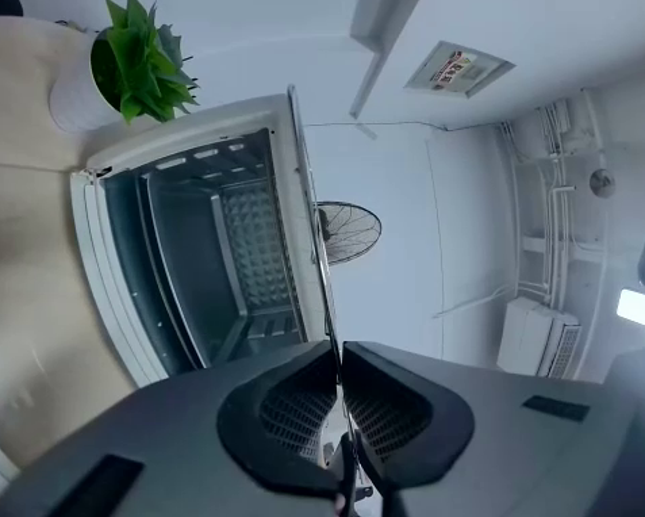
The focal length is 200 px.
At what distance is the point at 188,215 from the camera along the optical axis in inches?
12.26

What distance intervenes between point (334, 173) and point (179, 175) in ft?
4.62

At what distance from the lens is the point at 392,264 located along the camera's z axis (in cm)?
169.0

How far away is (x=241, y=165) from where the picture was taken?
28.6 centimetres

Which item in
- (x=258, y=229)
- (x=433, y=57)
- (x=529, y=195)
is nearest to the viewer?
(x=258, y=229)

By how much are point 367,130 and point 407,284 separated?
54.63 inches

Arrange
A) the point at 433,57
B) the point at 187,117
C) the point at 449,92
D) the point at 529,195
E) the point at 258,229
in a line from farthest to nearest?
1. the point at 529,195
2. the point at 449,92
3. the point at 433,57
4. the point at 258,229
5. the point at 187,117

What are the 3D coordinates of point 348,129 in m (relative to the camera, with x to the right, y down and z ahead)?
(0.194, -1.037, 1.433)

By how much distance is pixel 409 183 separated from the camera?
1.57 metres

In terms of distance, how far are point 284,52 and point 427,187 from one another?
58.83 inches

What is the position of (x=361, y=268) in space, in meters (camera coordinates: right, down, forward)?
(0.324, 0.087, 1.672)

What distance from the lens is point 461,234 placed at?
1.68m

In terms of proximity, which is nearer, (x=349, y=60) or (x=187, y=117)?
(x=187, y=117)

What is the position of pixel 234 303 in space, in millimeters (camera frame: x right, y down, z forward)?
(-201, 105, 451)

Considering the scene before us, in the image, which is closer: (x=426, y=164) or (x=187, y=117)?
(x=187, y=117)

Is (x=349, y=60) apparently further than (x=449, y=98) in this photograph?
No

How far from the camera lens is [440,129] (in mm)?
1486

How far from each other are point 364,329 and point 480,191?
1.76 meters

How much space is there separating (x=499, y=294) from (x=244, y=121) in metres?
2.67

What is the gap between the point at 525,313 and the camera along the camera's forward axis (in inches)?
56.99

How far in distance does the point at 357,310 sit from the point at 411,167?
4.394ft

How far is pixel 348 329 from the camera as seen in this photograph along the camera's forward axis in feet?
5.79

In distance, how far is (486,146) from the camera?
1.51 meters
